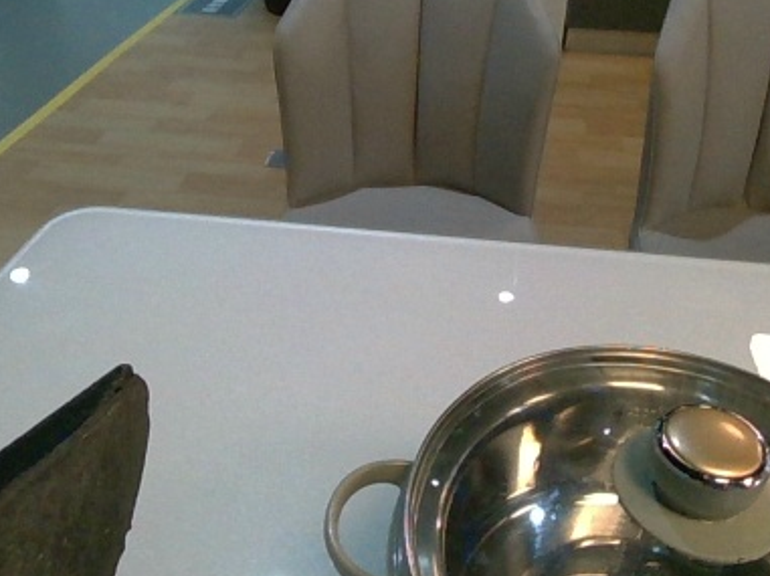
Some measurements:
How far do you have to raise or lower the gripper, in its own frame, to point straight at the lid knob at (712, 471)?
down: 0.166m
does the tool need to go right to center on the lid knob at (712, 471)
yes
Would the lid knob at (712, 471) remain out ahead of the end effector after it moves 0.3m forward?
no
